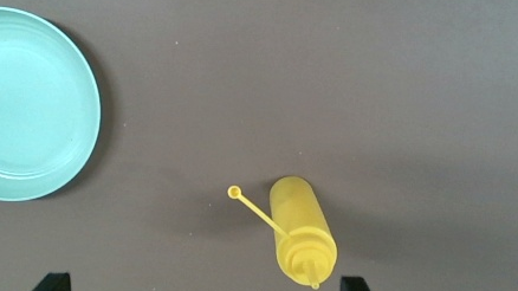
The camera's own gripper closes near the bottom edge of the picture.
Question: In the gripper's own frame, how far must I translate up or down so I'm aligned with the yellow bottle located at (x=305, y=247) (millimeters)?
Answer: down: 58

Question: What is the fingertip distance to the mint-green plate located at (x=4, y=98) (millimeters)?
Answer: 401

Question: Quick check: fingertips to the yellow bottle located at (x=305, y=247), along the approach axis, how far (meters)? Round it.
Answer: 0.17

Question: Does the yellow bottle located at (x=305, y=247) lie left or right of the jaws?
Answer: right

